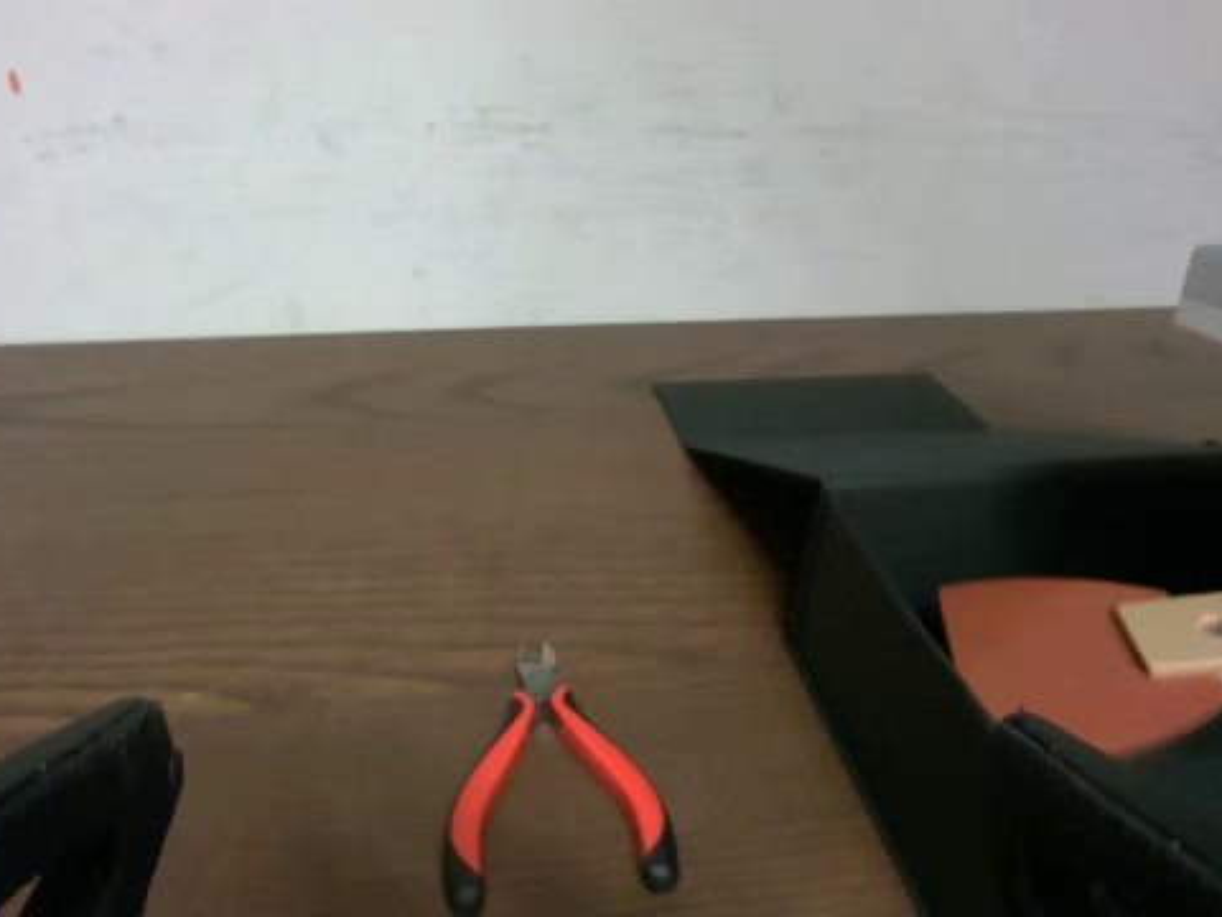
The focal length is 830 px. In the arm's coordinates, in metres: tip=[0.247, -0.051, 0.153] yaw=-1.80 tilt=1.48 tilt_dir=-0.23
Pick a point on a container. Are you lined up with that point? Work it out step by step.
Container: pixel (882, 612)
Going straight down, the gripper lands: below the picture
Error right in the picture ≈ 0.102 m
Error up in the picture ≈ 0.140 m
Picture right, in the arm's axes = (cos(yaw), sin(yaw)) = (cos(-1.80), sin(-1.80)) = (-0.227, -0.974)
Picture up, in the arm's axes = (-sin(yaw), cos(yaw)) = (0.974, -0.227)
Move = error right × picture right + error up × picture up = 0.102 × (-0.227, -0.974) + 0.140 × (0.974, -0.227) = (0.113, -0.131) m
Goal = tip + move = (0.247, -0.051) + (0.113, -0.131) = (0.360, -0.182) m
Length of the move = √(0.113² + (-0.131)²) = 0.173 m
Lined up (within 0.02 m)? 0.173 ≥ 0.02, so no
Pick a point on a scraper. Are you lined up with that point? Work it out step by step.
Scraper: pixel (1060, 645)
Going straight down, the gripper lands: below the picture
Error right in the picture ≈ 0.161 m
Error up in the picture ≈ 0.135 m
Picture right, in the arm's axes = (cos(yaw), sin(yaw)) = (cos(-1.80), sin(-1.80)) = (-0.227, -0.974)
Picture up, in the arm's axes = (-sin(yaw), cos(yaw)) = (0.974, -0.227)
Move = error right × picture right + error up × picture up = 0.161 × (-0.227, -0.974) + 0.135 × (0.974, -0.227) = (0.095, -0.187) m
Goal = tip + move = (0.247, -0.051) + (0.095, -0.187) = (0.342, -0.238) m
Length of the move = √(0.095² + (-0.187)²) = 0.210 m
Lined up (within 0.02 m)? 0.210 ≥ 0.02, so no
